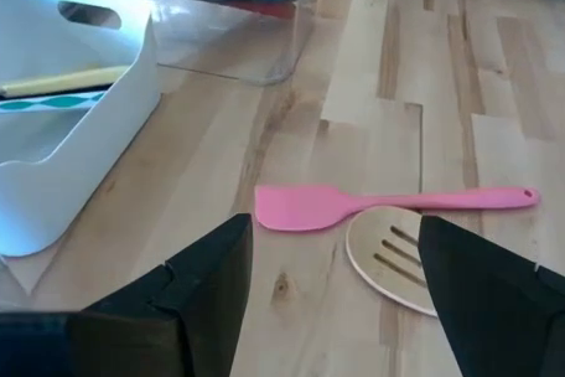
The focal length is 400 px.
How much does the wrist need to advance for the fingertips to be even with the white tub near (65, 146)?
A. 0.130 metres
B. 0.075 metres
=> A. 0.130 metres
